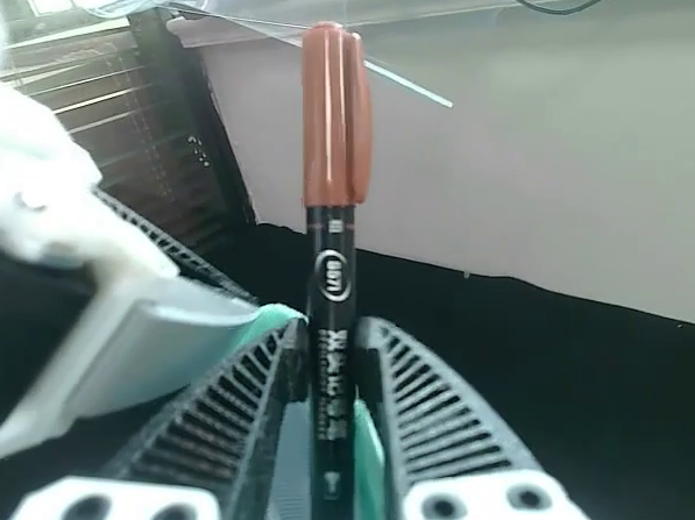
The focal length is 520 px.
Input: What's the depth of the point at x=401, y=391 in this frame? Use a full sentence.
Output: Looking through the camera, the point at x=401, y=391 is about 104mm away.
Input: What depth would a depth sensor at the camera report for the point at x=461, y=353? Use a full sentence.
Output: From the viewpoint of this photo, the point at x=461, y=353 is 425mm away.
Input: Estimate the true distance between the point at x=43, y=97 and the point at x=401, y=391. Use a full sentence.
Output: The Euclidean distance from the point at x=43, y=97 to the point at x=401, y=391 measures 541mm.
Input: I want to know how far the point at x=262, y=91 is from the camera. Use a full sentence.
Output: Seen from the camera, the point at x=262, y=91 lies at a depth of 553mm.
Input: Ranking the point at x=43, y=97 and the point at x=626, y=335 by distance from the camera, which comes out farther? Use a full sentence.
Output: Seen from the camera, of the point at x=43, y=97 and the point at x=626, y=335 the further one is the point at x=43, y=97.
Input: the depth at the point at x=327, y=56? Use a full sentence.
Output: The point at x=327, y=56 sits 128mm from the camera.
